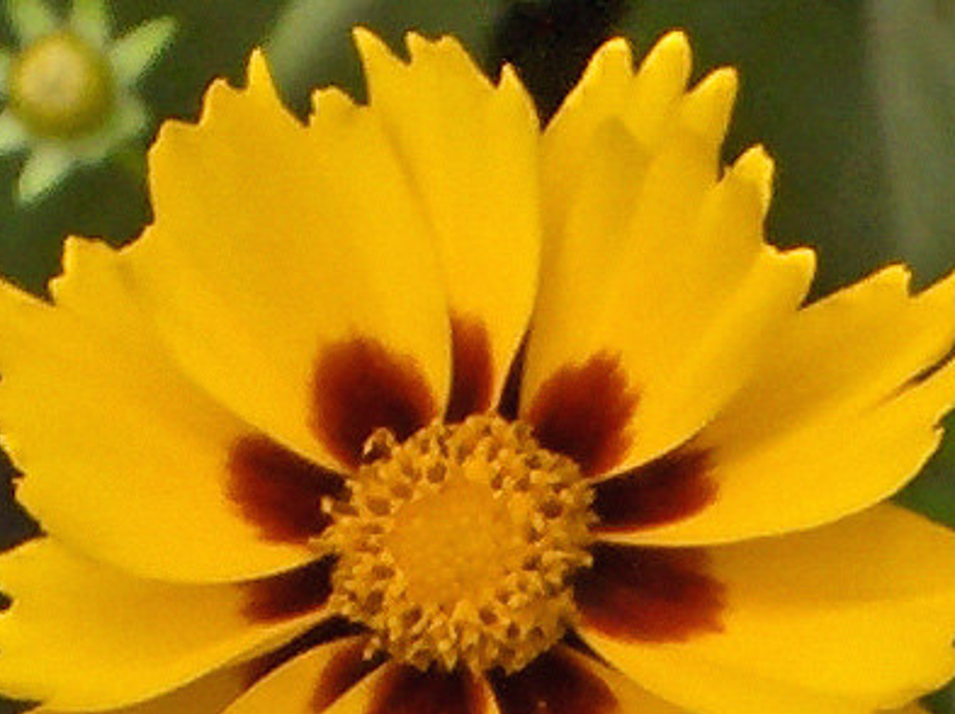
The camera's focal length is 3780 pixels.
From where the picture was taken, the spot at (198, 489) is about 180 mm away.
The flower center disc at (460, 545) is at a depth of 182 mm.
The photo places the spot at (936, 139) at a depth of 245 mm.
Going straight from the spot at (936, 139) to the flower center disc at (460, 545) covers 77 mm.
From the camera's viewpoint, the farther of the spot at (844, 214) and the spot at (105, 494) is the spot at (844, 214).
